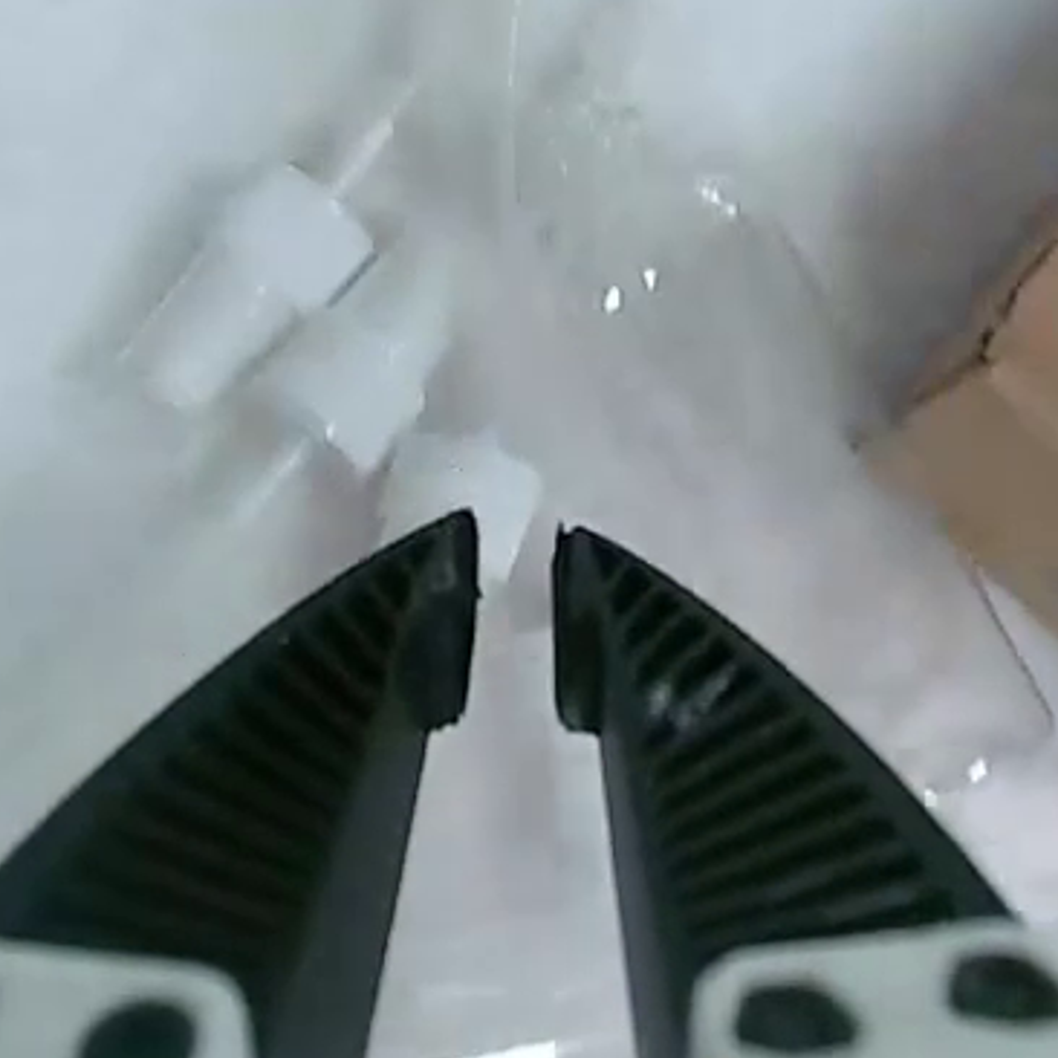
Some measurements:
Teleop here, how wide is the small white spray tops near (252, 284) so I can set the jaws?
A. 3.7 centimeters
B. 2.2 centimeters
B.
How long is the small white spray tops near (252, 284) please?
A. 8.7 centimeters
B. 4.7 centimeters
B.
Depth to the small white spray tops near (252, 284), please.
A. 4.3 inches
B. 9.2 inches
B.
